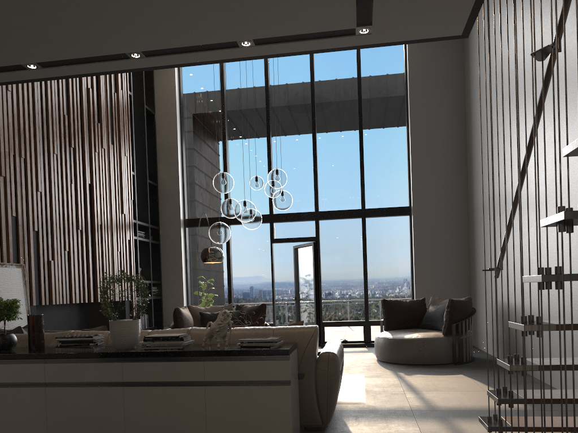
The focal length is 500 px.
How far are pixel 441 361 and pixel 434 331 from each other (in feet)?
2.25

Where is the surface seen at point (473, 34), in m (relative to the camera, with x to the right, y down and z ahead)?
(2.94, -2.86, 8.51)

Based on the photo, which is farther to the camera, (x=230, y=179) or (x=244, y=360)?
(x=230, y=179)

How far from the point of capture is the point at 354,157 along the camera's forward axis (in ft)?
31.2

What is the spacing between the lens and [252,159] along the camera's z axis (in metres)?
9.78

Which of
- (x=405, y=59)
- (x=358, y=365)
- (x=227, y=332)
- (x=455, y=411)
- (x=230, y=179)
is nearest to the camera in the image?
(x=227, y=332)

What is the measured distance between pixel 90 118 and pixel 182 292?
3620 millimetres

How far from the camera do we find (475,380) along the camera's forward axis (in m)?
5.33

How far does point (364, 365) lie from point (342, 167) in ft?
13.5

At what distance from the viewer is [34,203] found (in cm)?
568

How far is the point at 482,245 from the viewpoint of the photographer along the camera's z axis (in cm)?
781

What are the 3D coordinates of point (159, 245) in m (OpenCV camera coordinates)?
(-2.47, 0.55, 9.50)

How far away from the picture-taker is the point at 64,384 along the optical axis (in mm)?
3325

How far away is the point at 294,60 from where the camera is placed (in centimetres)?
993

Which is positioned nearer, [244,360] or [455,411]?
[244,360]

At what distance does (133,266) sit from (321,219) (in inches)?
136

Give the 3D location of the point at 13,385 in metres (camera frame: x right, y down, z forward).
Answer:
(-1.95, 1.18, 3.38)

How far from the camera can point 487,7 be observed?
3.04 m

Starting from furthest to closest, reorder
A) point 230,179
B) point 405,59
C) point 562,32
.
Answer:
1. point 405,59
2. point 230,179
3. point 562,32

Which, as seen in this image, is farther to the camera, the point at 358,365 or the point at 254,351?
the point at 358,365

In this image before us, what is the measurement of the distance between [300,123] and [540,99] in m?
7.49

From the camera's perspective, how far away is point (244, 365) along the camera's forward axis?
3.15 metres

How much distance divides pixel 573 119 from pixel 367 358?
13.8 ft
